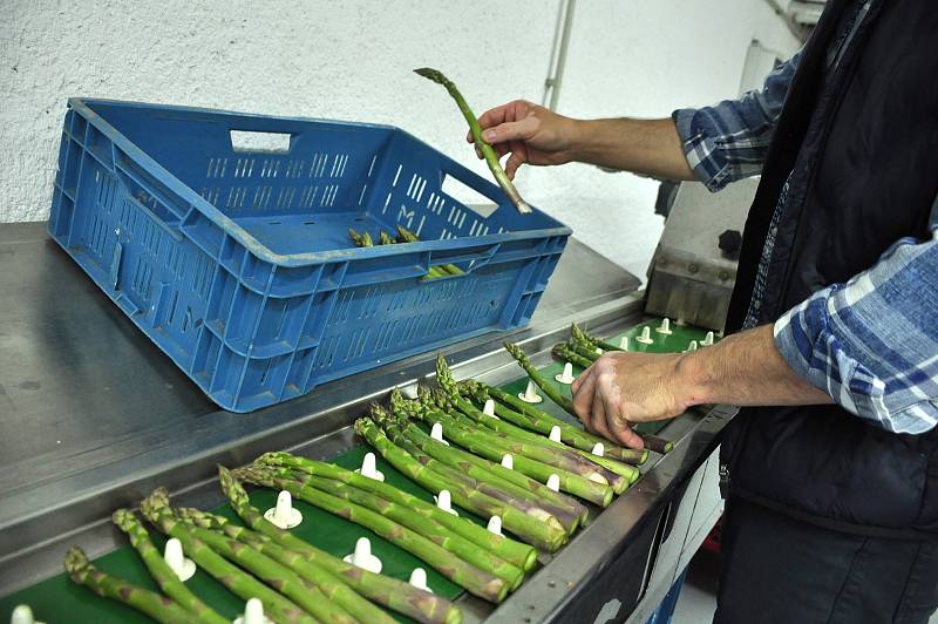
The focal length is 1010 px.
Operator: I need the depth offset of the metal machine part near [699, 253] relative to the spot at pixel [199, 489], please. Give it in centimetres. Return JSON.
Robot: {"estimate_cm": 59.0}
Operator: Estimate how far the single asparagus held in hand near [478, 138] lies from the green asparagus spear near [415, 504] in the physical scene. Give it in centimetres. Return JSON.
Robot: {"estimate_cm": 47.4}
Operator: Depth reading at the green asparagus spear near [415, 504]? Give it in centimetres. Return JSON.
Robot: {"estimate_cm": 82.1}
Operator: How distant is the spot at pixel [735, 393] from the metal machine part near [699, 253]? Give it in centimetres. Return JSON.
Robot: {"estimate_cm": 60.4}
Operator: Camera-to-spot at pixel [728, 117] range? Give it in centimetres. Return JSON.
Robot: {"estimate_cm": 113.6}
Operator: the single asparagus held in hand near [478, 138] further than 240 centimetres from cam
Return JSON.
Robot: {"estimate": false}
Operator: Camera-to-spot at pixel [735, 393] range? Give it in centimetres. Return JSON.
Robot: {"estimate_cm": 84.9}
